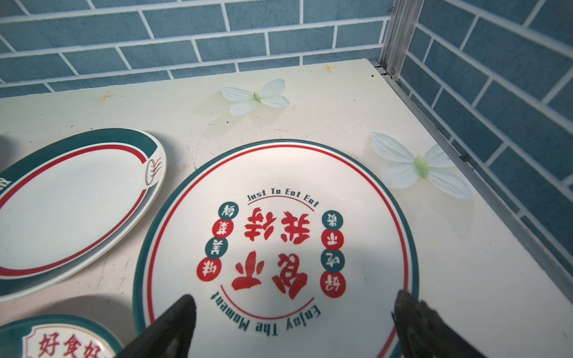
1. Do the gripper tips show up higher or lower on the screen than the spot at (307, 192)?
In the photo, the gripper tips appear lower than the spot at (307, 192).
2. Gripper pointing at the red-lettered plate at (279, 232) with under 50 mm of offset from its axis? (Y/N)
Y
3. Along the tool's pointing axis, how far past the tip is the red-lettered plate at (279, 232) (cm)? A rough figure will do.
About 8 cm along the axis.
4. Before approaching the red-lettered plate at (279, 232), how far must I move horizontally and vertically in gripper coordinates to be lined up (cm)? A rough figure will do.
You'd move 1 cm left and 3 cm down.
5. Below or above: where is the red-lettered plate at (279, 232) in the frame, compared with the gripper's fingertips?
In the frame, the red-lettered plate at (279, 232) is above the gripper's fingertips.
